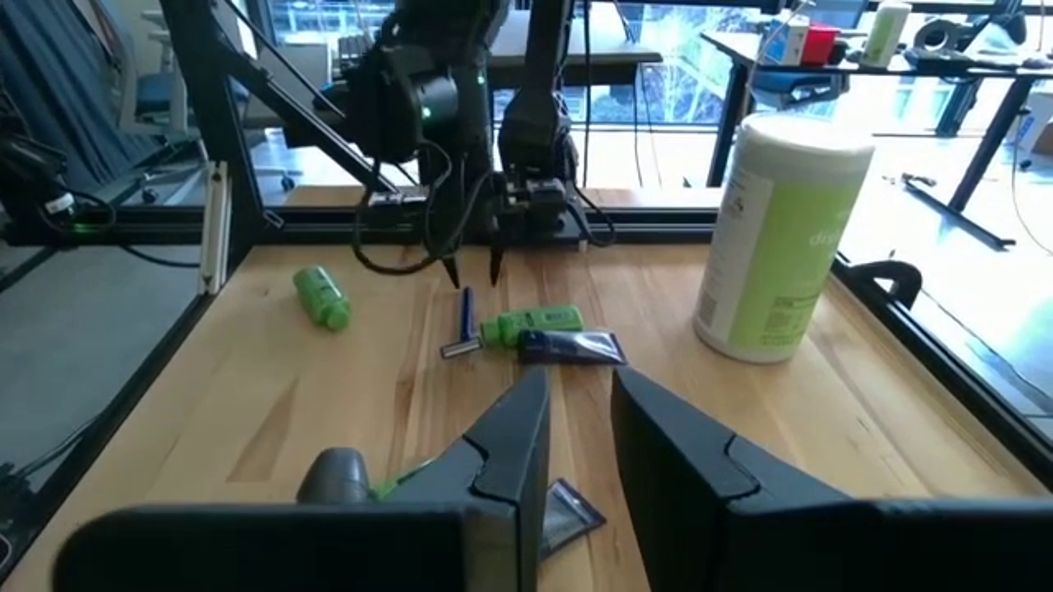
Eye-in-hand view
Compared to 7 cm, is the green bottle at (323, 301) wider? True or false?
False.
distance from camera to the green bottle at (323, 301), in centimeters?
Depth: 52.9 cm.
